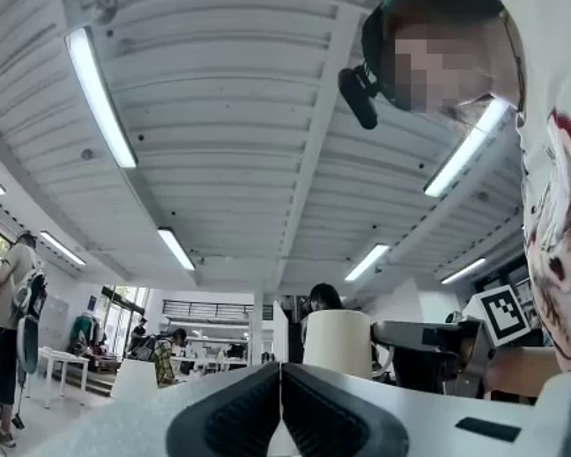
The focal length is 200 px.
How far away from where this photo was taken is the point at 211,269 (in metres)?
4.10

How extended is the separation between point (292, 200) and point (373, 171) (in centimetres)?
104.2

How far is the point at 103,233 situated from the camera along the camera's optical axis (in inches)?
111.39

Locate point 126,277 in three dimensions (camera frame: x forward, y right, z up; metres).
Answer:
(4.122, -4.075, -1.107)

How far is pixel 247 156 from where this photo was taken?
206.8cm

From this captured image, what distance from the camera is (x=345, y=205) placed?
2.68 metres

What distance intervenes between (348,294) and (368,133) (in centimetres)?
454.5

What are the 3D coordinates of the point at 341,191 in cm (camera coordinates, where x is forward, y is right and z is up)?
(247.4, 70.1, 47.8)

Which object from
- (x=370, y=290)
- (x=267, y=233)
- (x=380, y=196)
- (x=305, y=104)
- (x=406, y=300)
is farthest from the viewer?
(x=370, y=290)

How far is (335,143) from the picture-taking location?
1.97 metres

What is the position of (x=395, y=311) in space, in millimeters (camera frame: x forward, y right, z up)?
(4597, 2980, -2119)

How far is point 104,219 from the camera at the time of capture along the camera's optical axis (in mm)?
2576

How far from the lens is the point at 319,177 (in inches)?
91.02

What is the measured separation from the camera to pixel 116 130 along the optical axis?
125.1cm

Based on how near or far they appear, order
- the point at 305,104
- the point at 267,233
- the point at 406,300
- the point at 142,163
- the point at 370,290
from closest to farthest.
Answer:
the point at 305,104
the point at 142,163
the point at 267,233
the point at 406,300
the point at 370,290

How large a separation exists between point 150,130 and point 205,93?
0.68 m

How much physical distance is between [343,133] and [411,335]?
6.675 ft

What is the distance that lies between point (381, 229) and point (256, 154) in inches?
88.14

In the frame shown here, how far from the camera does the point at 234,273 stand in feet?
14.12

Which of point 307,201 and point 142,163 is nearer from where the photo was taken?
point 142,163

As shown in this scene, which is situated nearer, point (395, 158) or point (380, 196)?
point (395, 158)

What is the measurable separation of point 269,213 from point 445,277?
431.5 centimetres

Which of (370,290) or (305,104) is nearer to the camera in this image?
(305,104)
